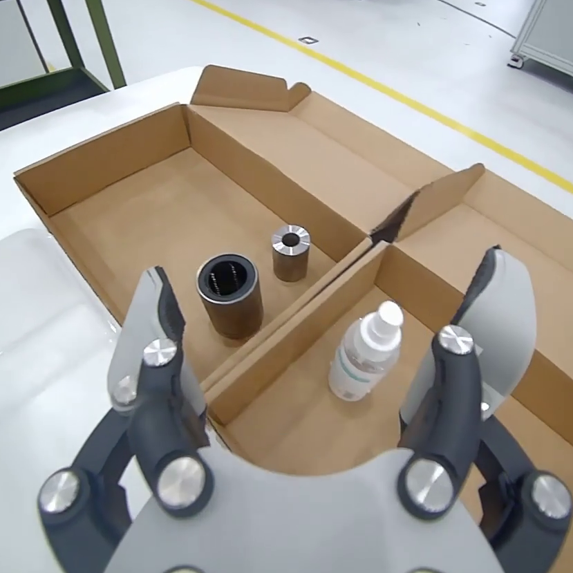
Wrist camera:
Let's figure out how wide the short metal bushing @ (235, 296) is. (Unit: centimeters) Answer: I'd say 4.5 centimeters.
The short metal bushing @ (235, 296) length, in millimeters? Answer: 79 millimeters, roughly.
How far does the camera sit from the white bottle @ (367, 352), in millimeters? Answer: It's roughly 208 millimeters from the lens.
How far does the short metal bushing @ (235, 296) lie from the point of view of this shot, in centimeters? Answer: About 26.8 centimeters.
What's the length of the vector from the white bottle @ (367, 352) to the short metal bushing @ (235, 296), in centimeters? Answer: I get 11.7 centimeters.
